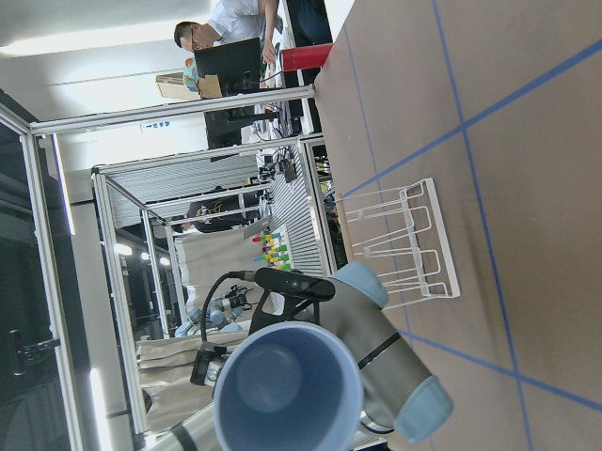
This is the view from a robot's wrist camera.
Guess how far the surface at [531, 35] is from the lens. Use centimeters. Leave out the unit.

51.8

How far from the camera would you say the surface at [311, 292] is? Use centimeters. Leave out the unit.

45.1

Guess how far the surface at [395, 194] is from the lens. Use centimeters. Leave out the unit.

99.6

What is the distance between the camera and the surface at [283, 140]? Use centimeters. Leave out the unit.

207.0

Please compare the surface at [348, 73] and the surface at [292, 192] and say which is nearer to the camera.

surface at [348, 73]

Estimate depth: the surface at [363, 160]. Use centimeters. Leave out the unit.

115.8

